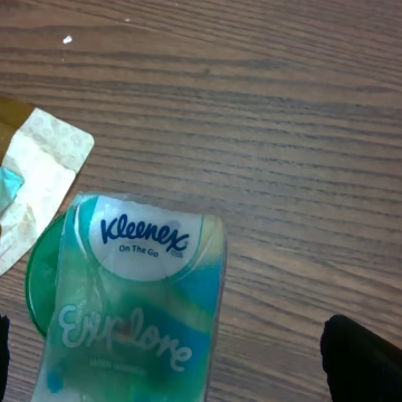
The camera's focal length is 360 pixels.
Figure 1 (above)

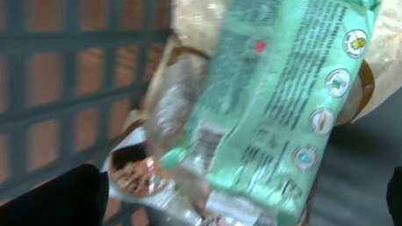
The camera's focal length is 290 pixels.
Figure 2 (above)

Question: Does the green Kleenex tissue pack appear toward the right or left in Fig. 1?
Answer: left

